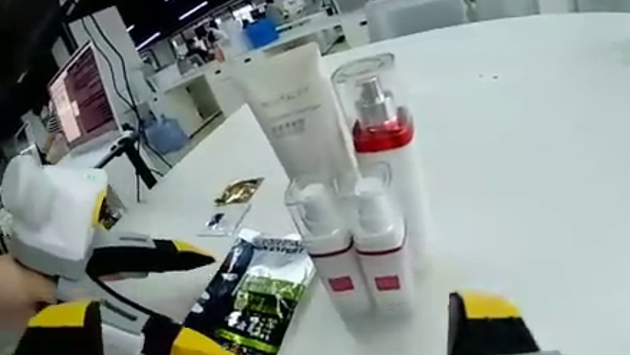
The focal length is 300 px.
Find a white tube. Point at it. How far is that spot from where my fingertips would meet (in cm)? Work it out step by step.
Where the fingertips would meet: at (298, 289), depth ≈ 12.8 cm
White tube: at (284, 86), depth ≈ 18.3 cm
Forward = object depth - fingertip depth = 18.3 - 12.8 = 5.5 cm
Right of the fingertips ≈ -0.4 cm
Down from the fingertips ≈ -10.5 cm
Straight-line distance = √(forward² + right² + down²) = √(5.5² + (-0.4)² + (-10.5)²) = 11.9 cm
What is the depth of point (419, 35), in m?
0.865
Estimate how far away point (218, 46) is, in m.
2.899
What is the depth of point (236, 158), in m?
0.583
